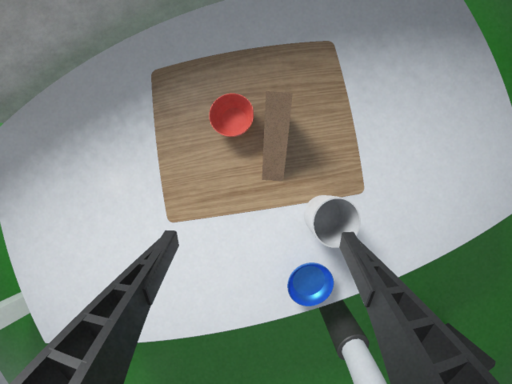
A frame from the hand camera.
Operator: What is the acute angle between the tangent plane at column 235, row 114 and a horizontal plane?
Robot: 0°
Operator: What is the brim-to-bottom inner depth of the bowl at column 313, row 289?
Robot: 2.8 centimeters
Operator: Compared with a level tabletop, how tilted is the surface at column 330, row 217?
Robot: 0°
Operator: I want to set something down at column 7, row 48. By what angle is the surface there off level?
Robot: 90°
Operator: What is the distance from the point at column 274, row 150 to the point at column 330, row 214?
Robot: 19.0 centimeters
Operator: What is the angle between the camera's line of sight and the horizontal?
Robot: 87°
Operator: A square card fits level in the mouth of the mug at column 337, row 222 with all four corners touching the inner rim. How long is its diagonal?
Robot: 8.7 centimeters
